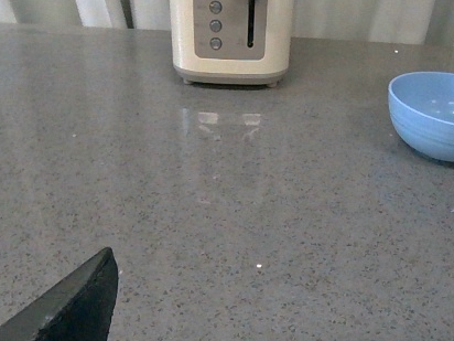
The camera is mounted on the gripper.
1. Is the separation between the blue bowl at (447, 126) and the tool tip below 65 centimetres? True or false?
True
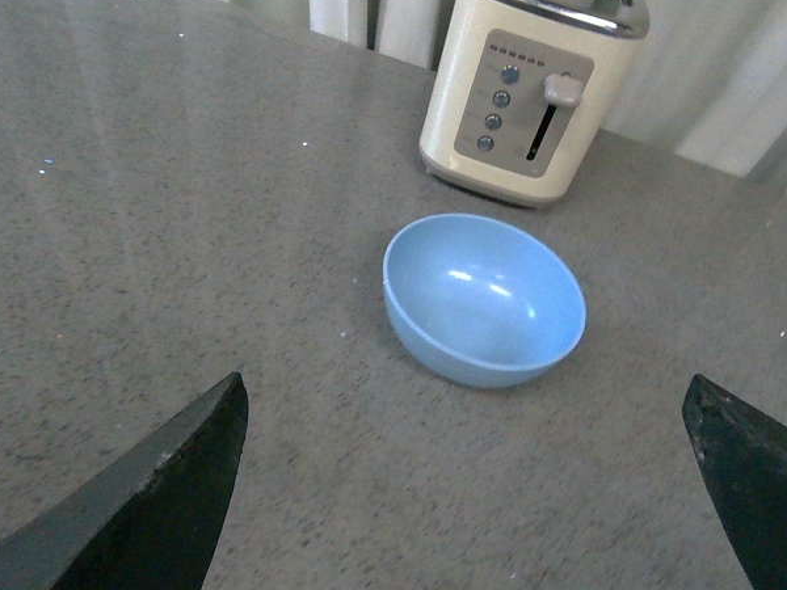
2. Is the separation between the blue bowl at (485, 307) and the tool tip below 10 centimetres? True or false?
False
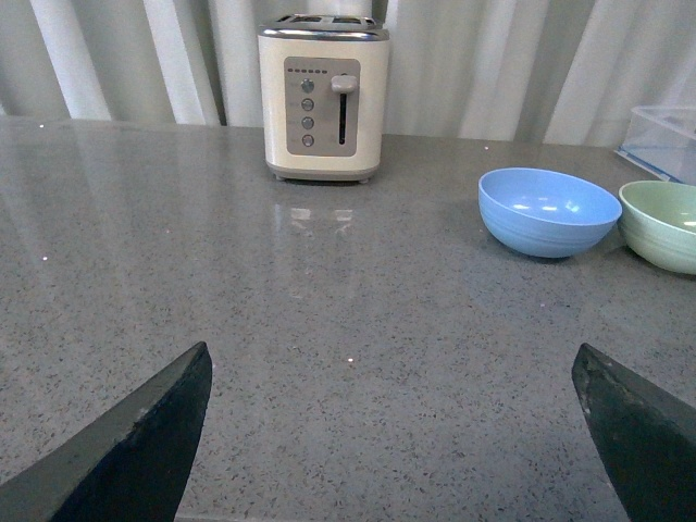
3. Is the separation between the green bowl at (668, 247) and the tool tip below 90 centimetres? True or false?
True
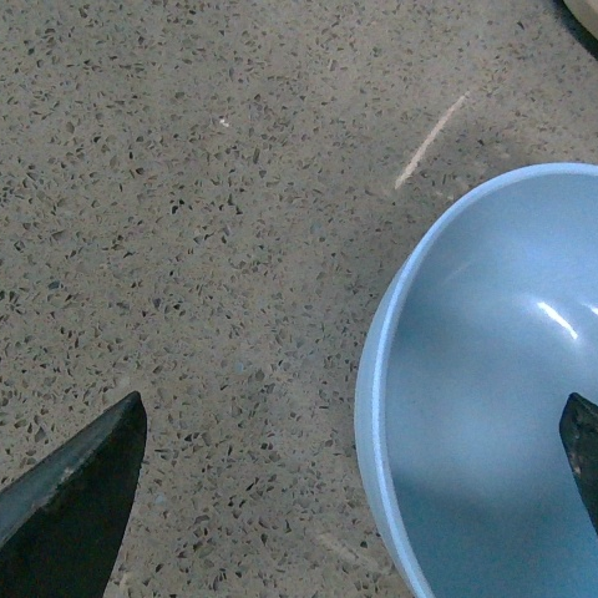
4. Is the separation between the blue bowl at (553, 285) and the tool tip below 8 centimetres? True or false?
False
